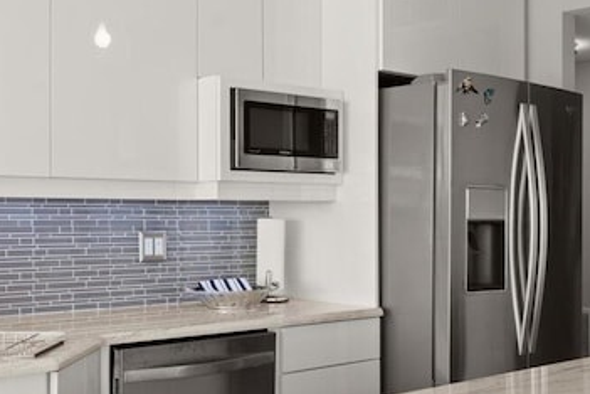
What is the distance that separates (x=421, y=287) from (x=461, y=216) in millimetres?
309

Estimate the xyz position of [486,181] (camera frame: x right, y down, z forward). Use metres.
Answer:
(0.74, -0.06, 3.44)

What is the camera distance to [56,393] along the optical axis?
2266mm

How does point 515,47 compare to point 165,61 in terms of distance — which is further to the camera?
point 515,47

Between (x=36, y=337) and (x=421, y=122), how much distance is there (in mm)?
1678

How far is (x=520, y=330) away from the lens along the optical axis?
353cm

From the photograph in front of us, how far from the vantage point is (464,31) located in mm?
3896

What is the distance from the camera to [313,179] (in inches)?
139

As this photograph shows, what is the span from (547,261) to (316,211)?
968mm

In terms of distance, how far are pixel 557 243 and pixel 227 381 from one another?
1.58 meters

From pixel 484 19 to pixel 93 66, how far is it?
1.89 m

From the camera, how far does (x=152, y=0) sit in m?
3.13

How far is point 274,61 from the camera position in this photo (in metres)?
3.53

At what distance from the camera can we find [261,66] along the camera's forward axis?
3.48 meters

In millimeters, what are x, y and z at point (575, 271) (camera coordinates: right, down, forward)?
(1203, 322, 3833)

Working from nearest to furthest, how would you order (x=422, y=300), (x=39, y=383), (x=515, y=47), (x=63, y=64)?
(x=39, y=383) → (x=63, y=64) → (x=422, y=300) → (x=515, y=47)

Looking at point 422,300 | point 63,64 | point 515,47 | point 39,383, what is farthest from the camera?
point 515,47

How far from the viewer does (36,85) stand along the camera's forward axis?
280cm

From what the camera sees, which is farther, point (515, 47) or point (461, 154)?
point (515, 47)

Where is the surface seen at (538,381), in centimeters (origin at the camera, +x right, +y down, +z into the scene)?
(53, 40, 192)

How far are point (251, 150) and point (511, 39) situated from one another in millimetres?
1563

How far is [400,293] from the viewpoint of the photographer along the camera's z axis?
3453mm

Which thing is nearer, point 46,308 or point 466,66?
point 46,308
